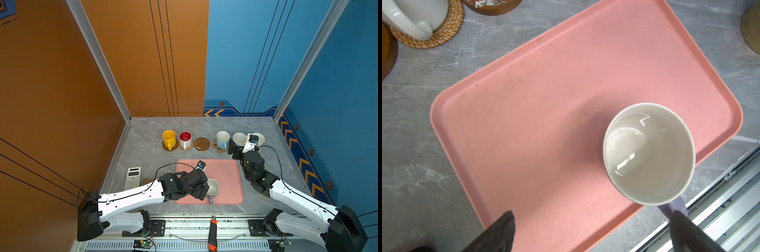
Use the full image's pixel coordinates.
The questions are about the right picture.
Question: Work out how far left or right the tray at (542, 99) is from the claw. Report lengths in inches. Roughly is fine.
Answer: It comes to 3 in to the left.

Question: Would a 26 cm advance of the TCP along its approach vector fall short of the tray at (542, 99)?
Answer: No.

